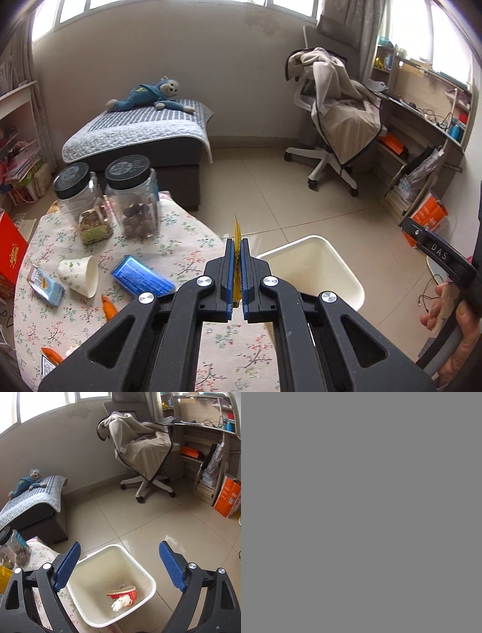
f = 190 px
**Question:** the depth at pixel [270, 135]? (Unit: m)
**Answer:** Around 1.331 m.

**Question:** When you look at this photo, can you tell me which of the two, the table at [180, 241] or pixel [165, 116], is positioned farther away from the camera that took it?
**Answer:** Pixel [165, 116].

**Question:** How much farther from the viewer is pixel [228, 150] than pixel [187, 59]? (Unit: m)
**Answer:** Around 0.443 m.

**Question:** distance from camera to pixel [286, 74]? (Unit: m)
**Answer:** Around 0.871 m.

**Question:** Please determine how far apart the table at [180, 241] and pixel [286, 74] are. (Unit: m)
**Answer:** Around 1.030 m.

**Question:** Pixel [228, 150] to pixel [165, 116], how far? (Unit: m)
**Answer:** Around 0.694 m.

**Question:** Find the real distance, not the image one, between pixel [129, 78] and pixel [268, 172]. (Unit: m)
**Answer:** Around 1.039 m.

